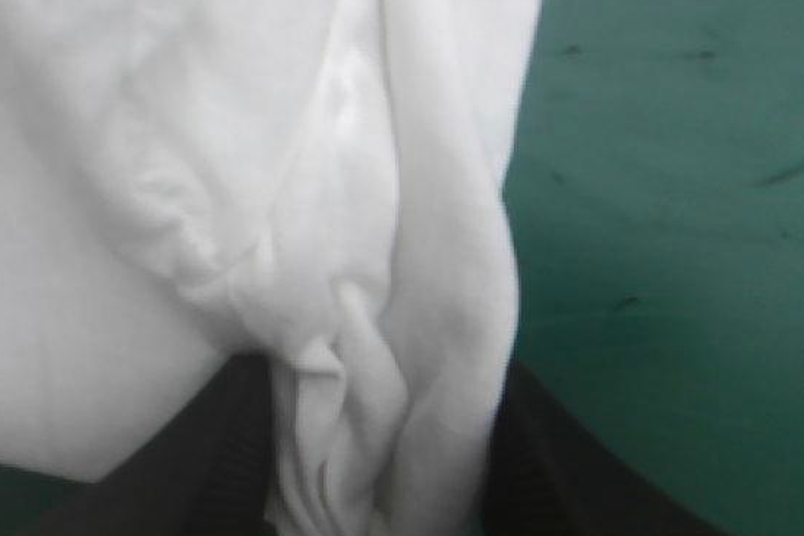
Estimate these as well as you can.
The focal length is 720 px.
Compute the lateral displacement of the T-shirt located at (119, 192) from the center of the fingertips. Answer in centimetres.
left 3.6 cm

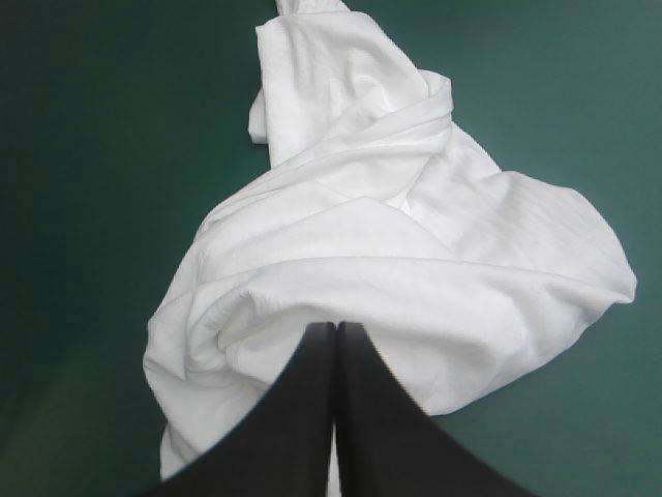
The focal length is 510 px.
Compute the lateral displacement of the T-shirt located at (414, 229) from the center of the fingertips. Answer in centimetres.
right 4.9 cm

